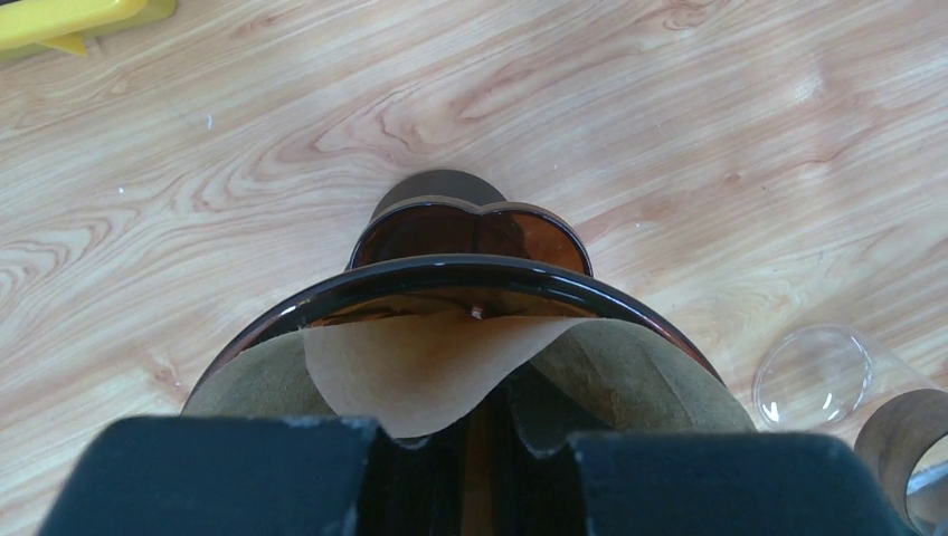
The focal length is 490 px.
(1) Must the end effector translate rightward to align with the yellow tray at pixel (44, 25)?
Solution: No.
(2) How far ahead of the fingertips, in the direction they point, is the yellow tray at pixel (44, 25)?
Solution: 11.9 centimetres.
